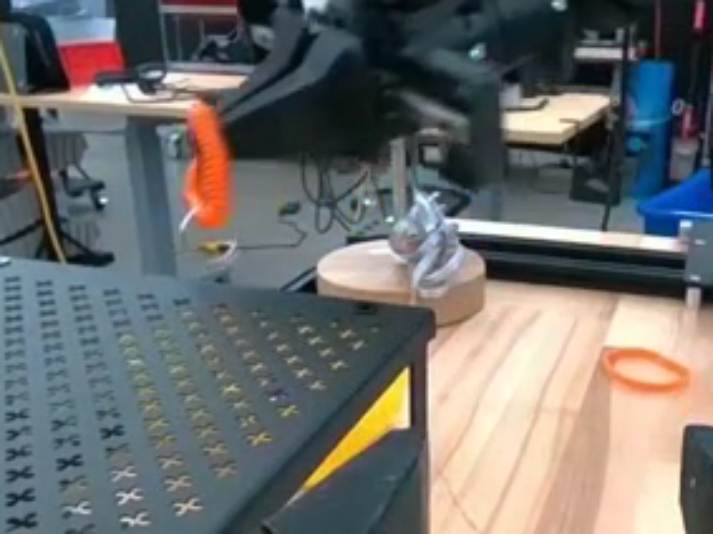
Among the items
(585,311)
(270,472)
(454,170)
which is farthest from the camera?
(585,311)

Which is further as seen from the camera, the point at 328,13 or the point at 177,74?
the point at 177,74

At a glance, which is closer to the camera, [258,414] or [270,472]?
[270,472]

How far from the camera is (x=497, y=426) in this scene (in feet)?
1.584

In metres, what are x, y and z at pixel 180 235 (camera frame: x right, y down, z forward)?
(-0.702, -0.122, 3.518)

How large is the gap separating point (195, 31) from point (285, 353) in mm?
4825

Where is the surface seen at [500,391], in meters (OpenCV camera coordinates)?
(0.095, 0.082, 0.526)

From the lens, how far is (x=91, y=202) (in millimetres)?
3492

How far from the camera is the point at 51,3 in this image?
8.468ft

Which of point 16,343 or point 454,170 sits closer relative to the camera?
point 16,343

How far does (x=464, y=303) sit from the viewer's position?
0.641m

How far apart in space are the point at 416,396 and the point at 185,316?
0.295 ft

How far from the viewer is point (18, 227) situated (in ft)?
9.505

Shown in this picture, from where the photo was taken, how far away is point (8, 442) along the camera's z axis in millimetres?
230

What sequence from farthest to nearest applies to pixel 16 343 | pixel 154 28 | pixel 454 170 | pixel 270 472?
pixel 154 28
pixel 454 170
pixel 16 343
pixel 270 472

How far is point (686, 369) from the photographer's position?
21.20 inches

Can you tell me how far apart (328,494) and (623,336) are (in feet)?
1.821

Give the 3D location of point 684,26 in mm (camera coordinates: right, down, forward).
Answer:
(1524, -1123, 3679)

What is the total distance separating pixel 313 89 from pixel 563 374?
0.931 ft

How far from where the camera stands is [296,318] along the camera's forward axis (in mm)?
303

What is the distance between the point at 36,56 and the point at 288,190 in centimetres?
152.2

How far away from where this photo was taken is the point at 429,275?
618 mm

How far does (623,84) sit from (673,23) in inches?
35.56
